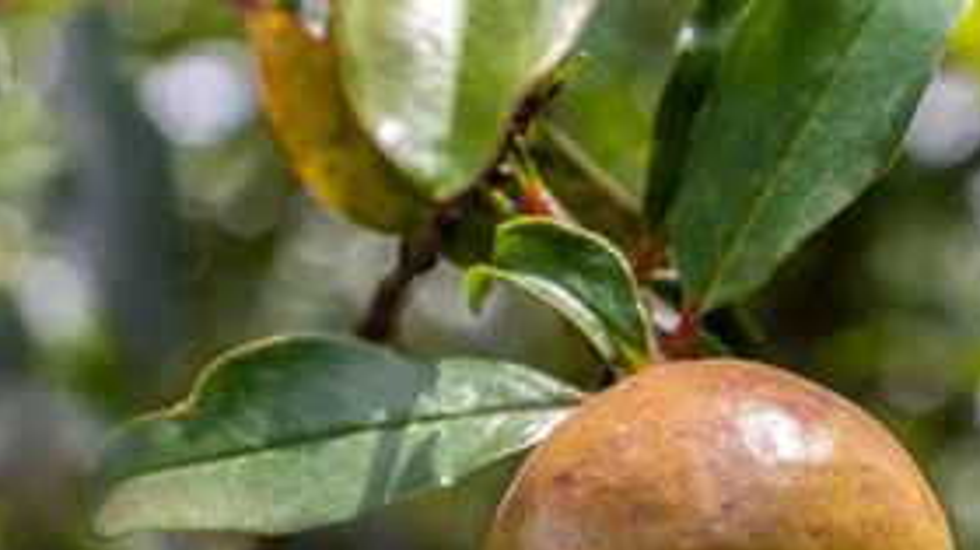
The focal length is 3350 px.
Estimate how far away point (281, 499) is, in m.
0.262
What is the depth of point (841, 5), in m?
0.276
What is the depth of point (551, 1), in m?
0.277
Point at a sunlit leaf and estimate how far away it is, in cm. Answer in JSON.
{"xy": [320, 436], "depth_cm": 26.5}
